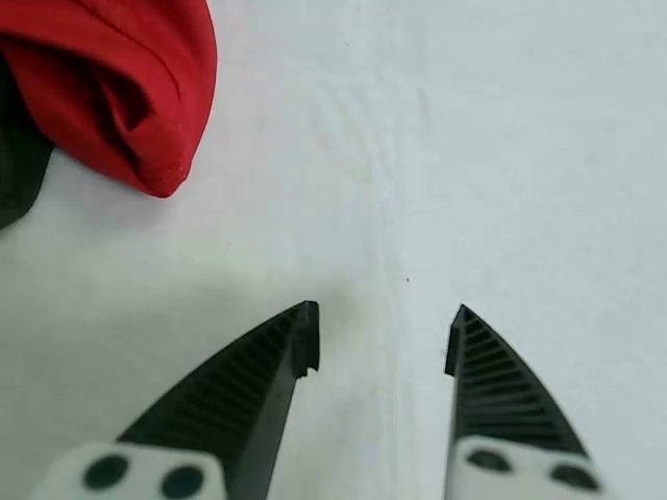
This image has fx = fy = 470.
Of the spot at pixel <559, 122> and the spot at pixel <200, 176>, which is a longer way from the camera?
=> spot at pixel <559, 122>
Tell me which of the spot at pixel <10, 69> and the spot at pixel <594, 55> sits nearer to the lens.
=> spot at pixel <10, 69>
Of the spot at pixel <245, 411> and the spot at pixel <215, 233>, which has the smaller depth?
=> spot at pixel <245, 411>
